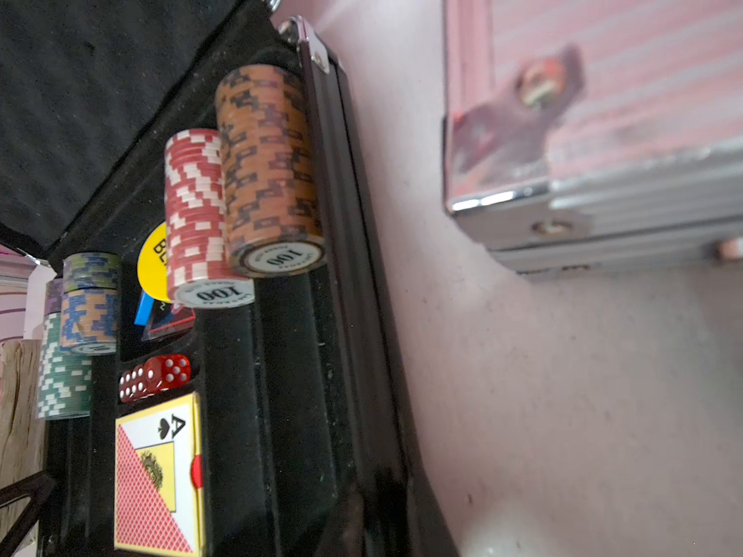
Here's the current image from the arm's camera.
Shift needed to aim at the silver case at (669, 170), excluding any forward motion? A rough figure will do. Spell it out.
right: thirty-nine millimetres, up: eighty-two millimetres
